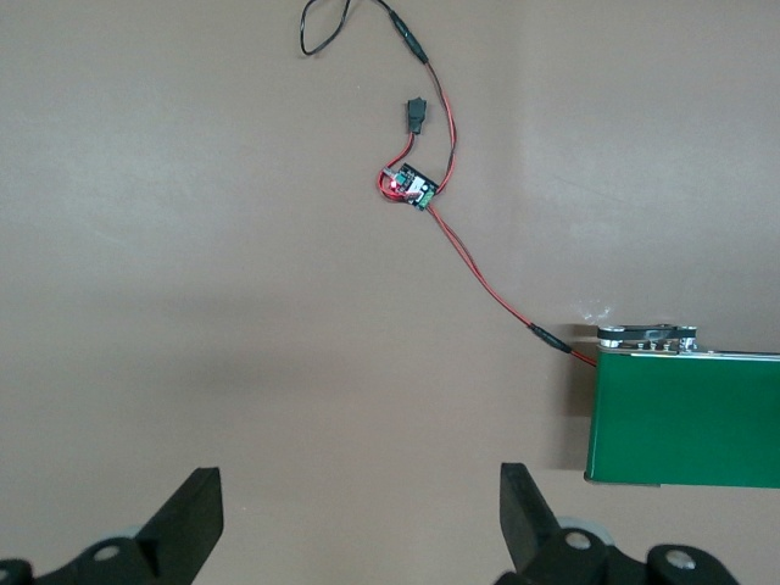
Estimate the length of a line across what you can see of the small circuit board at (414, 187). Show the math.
Actual size ≈ 4.9 cm
Endpoints: (395, 174), (430, 198)
Size in pixels = sqrt((430 - 395)^2 + (198 - 174)^2) = 42 px
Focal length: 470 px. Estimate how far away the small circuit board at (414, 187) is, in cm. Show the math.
Distance from the camera = focal length * actual size / size in pixels = 470 * 4.9 / 42 = 54.8 cm
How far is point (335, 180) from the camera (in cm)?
55.7
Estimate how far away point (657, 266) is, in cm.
56.5
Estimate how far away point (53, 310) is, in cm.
58.1
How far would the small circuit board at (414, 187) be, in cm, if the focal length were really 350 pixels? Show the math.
Distance from the camera = focal length * actual size / size in pixels = 350 * 4.9 / 42 = 40.8 cm
